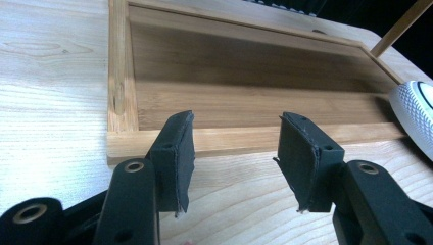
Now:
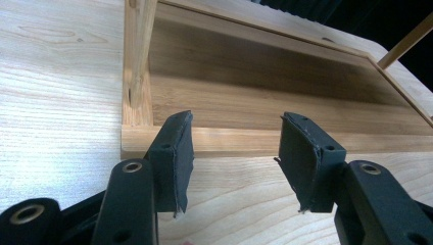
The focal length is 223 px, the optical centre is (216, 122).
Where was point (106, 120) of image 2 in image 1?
[92, 129]
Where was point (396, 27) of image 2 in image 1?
[392, 12]
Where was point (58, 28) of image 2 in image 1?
[43, 41]
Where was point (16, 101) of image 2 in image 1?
[3, 116]
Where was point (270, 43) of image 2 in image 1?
[258, 39]
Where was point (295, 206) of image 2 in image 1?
[285, 201]
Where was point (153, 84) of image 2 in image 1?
[138, 89]
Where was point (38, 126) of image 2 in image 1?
[25, 138]
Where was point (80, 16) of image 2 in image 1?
[65, 28]
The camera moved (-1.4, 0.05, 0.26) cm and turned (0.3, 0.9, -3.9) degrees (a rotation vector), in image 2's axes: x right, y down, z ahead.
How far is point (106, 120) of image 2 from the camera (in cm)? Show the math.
Same point in image 1: (92, 129)
Lens distortion: small
Without the rotation = (92, 129) rotated by (-0.3, -0.9, 3.9) degrees = (87, 122)
Disparity in x = 87 − 106 = -19 px
Pixels from centre = 87 − 216 = -129 px
Depth = (focal length × move right − pixels from centre × move ahead) ÷ disparity = (223 × (-1.4) − (-129) × 0.26) ÷ (-19) = (-312.2 − (-33.54)) ÷ (-19) = -278.66 ÷ (-19) = 14.7 cm
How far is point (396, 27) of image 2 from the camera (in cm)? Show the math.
Same point in image 1: (392, 12)
Lens distortion: small
Without the rotation = (392, 12) rotated by (-0.3, -0.9, 3.9) degrees = (393, 27)
Disparity in x = 393 − 396 = -3 px, too small to triangulate
Depth ≈ 110.4 cm
